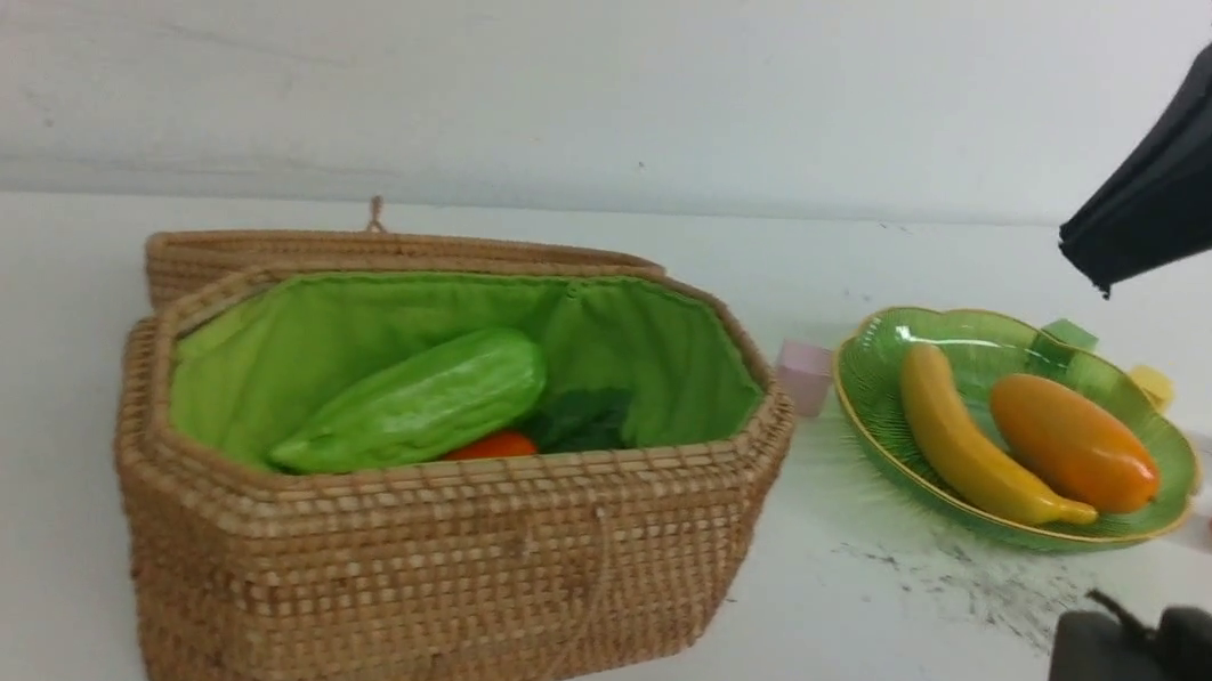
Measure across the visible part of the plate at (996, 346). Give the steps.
Real size ≈ 24.1 cm
Edges: (836, 351), (1187, 514)
Size in the image = √((1187 - 836)² + (514 - 351)²) = 387 px
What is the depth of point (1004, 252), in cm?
99.8
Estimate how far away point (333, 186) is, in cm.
76.0
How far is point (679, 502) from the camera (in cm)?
41.8
